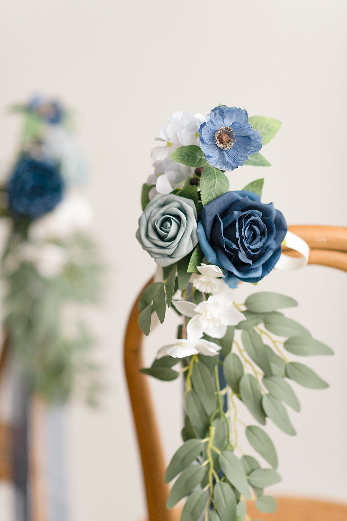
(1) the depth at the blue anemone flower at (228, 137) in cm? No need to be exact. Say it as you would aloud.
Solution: fifty-eight centimetres
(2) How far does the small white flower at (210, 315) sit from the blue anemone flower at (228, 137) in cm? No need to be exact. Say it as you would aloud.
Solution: seventeen centimetres
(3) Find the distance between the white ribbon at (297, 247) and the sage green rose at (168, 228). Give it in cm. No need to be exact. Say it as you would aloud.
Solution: fourteen centimetres
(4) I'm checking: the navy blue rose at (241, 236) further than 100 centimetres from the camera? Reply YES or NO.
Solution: NO
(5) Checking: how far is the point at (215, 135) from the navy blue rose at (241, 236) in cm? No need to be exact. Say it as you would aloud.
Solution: ten centimetres
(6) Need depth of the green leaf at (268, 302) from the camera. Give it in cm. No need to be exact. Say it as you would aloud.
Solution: sixty-four centimetres
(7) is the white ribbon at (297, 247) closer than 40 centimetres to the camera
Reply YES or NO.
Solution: NO
